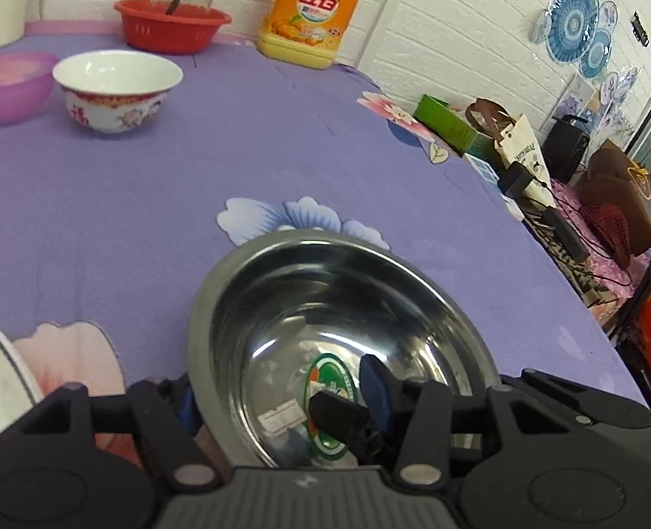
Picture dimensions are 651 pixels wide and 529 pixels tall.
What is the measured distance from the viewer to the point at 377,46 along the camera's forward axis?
0.756 m

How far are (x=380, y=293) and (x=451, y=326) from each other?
0.039 m

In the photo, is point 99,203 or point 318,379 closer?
point 318,379

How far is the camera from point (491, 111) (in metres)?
0.843

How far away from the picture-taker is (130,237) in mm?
208

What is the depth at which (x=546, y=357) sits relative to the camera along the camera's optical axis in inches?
11.05

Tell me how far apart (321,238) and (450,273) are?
0.568ft

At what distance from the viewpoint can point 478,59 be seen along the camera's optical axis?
0.877 meters

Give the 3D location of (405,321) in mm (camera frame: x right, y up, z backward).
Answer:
(39, -28, -185)

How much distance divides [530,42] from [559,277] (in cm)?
89.4

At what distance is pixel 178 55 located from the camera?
468 millimetres

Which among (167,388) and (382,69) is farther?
(382,69)

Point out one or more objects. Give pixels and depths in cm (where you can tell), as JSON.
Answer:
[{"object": "pink plastic bowl", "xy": [8, 86], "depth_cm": 20.1}, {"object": "white patterned bowl", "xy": [117, 91]}, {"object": "steel bowl", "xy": [349, 308], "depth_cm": 18.7}, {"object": "red basket", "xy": [171, 24], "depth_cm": 41.0}, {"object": "yellow detergent bottle", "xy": [312, 9], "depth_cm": 54.3}]

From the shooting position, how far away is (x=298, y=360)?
6.73 inches

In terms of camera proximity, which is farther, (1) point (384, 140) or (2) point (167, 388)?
(1) point (384, 140)

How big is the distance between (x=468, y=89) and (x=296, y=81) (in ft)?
2.133

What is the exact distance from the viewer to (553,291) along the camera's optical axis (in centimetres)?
36.8

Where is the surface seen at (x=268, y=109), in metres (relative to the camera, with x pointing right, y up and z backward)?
(-0.064, 0.177, -0.412)
